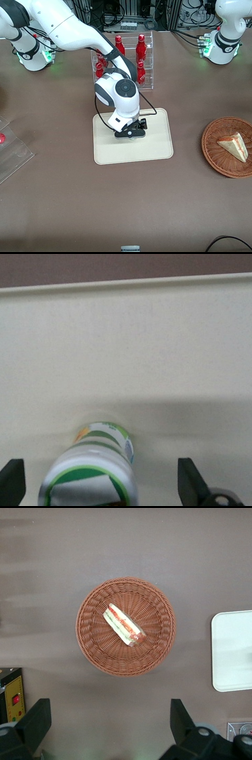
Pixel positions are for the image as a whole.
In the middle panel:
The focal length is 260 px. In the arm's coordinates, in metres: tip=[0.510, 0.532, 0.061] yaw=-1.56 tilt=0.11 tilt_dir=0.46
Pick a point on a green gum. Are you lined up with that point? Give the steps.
Green gum: at (89, 491)
Spot straight below the gripper: (102, 460)
Offset right in the picture ≈ -0.003 m
Offset up in the picture ≈ -0.005 m
Picture right, in the arm's axes = (cos(yaw), sin(yaw)) = (cos(-1.56), sin(-1.56)) = (0.011, -1.000)
Picture up, in the arm's axes = (-sin(yaw), cos(yaw)) = (1.000, 0.011)
Move = offset right * picture right + offset up * picture up = -0.003 * (0.011, -1.000) + (-0.005) * (1.000, 0.011) = (-0.005, 0.003) m
Goal = tip + move = (0.510, 0.532) + (-0.005, 0.003) = (0.505, 0.535) m
Length of the move = sqrt((-0.005)^2 + 0.003^2) = 0.006 m
Lined up (within 0.02 m)? 0.006 < 0.02, so yes
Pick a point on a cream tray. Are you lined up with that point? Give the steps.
Cream tray: at (170, 343)
Spot straight below the gripper: (102, 460)
Offset right in the picture ≈ 0.051 m
Offset up in the picture ≈ 0.072 m
Picture right, in the arm's axes = (cos(yaw), sin(yaw)) = (cos(-1.56), sin(-1.56)) = (0.011, -1.000)
Picture up, in the arm's axes = (-sin(yaw), cos(yaw)) = (1.000, 0.011)
Move = offset right * picture right + offset up * picture up = 0.051 * (0.011, -1.000) + 0.072 * (1.000, 0.011) = (0.073, -0.050) m
Goal = tip + move = (0.510, 0.532) + (0.073, -0.050) = (0.583, 0.482) m
Length of the move = sqrt(0.073^2 + (-0.050)^2) = 0.088 m
Lined up (within 0.02 m)? 0.088 >= 0.02, so no
